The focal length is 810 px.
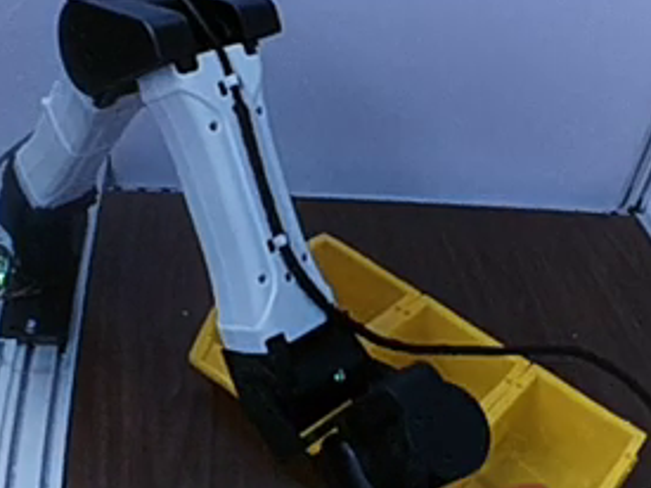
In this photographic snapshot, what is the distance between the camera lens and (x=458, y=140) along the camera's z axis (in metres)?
1.012

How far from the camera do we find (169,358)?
0.744 metres

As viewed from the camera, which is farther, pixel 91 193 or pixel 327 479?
pixel 91 193

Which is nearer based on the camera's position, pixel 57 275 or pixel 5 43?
pixel 57 275

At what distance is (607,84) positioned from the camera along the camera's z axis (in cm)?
98.1

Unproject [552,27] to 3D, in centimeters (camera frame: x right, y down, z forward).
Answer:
(26.9, -26.5, 92.3)

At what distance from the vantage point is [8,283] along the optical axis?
2.526 ft

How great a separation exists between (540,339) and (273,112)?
1.344 feet

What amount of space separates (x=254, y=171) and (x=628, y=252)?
0.689 meters

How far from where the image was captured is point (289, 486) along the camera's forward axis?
2.131 ft

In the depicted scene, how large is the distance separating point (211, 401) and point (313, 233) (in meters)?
0.281

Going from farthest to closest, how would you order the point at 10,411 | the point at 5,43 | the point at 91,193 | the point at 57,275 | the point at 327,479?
1. the point at 5,43
2. the point at 57,275
3. the point at 91,193
4. the point at 10,411
5. the point at 327,479

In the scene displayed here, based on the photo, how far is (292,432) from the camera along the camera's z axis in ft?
1.574

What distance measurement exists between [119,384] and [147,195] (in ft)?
0.955

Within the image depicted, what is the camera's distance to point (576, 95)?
3.241ft

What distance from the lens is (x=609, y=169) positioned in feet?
3.509

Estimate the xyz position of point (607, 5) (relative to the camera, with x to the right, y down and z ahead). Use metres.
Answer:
(0.336, -0.294, 0.908)

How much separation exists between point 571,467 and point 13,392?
50.5 cm

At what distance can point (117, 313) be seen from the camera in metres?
0.777

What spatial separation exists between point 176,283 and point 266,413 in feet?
1.196

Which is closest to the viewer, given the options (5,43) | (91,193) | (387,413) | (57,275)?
(387,413)

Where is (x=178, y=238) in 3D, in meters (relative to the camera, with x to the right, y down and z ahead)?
(-0.163, -0.007, 0.883)

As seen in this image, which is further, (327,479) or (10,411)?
(10,411)
